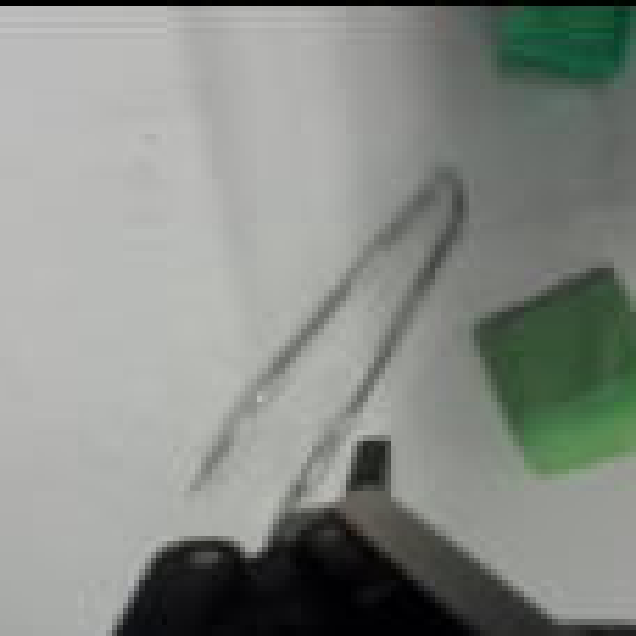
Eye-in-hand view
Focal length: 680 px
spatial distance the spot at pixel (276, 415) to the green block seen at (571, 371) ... 18.1 centimeters
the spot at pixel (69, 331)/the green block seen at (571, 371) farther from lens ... the spot at pixel (69, 331)
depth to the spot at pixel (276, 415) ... 42.0 centimeters
